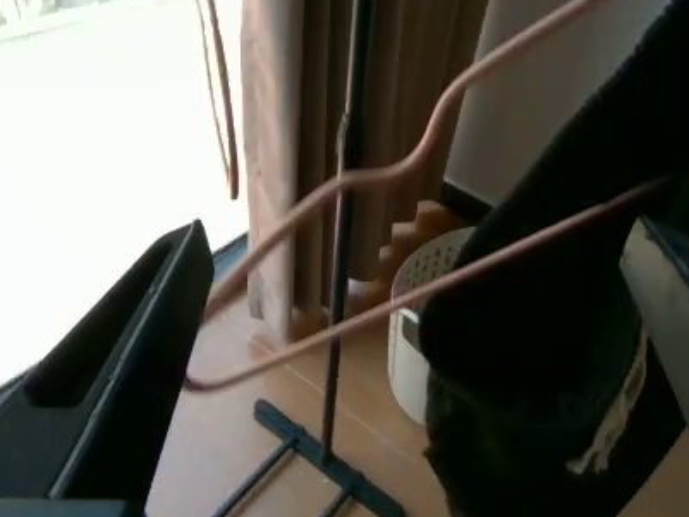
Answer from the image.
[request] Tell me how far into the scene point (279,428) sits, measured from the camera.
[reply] ~125.1 centimetres
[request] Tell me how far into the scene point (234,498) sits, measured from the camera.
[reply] ~113.6 centimetres
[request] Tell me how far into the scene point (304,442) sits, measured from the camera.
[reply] ~123.1 centimetres
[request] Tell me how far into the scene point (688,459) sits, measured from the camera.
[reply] ~121.8 centimetres
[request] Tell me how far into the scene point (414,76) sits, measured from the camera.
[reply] ~116.7 centimetres
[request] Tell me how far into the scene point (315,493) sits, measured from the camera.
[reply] ~115.9 centimetres
